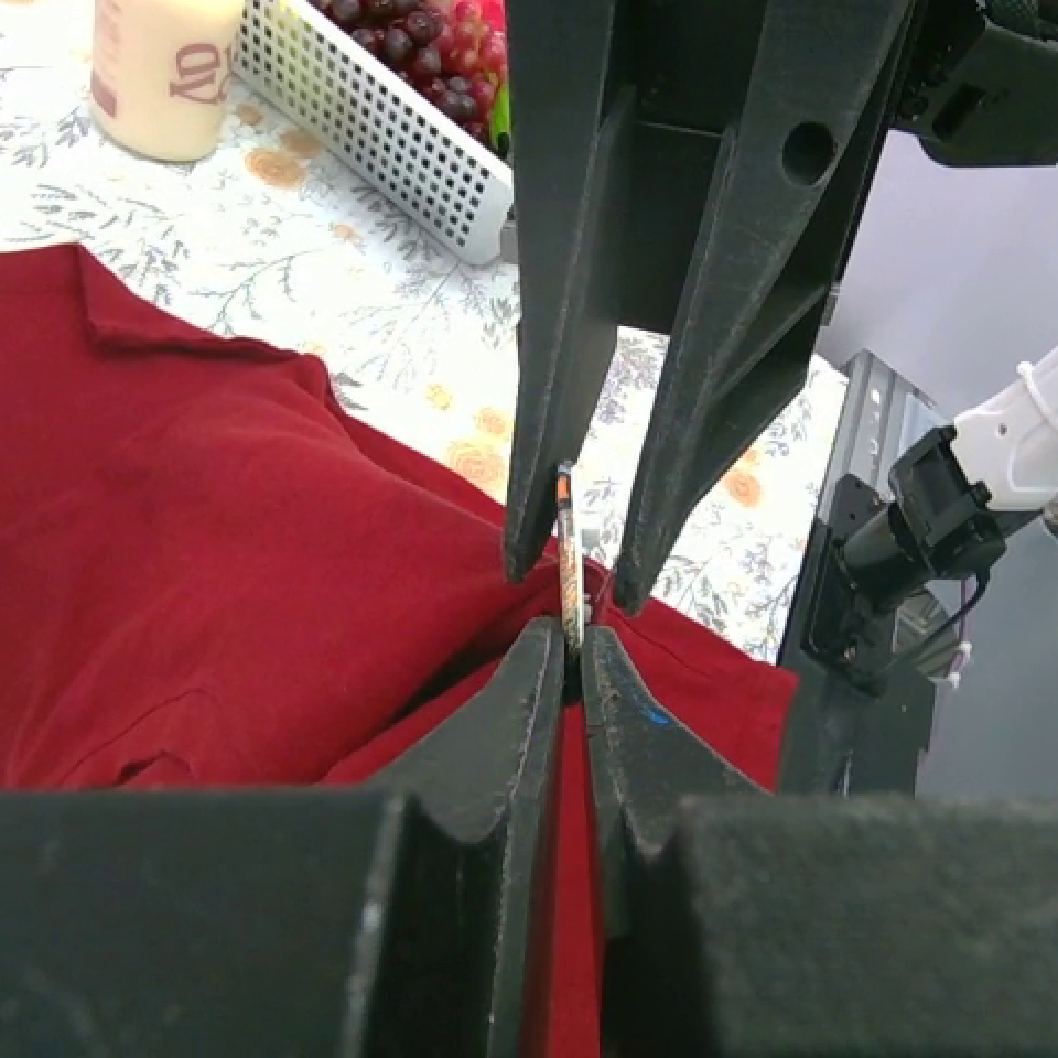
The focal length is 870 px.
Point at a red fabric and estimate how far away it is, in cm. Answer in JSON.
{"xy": [184, 578], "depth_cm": 41.2}
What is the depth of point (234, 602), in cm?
41.6
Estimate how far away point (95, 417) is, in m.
0.433
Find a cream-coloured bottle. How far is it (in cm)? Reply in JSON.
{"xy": [159, 49], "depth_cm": 48.9}
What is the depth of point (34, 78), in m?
0.537
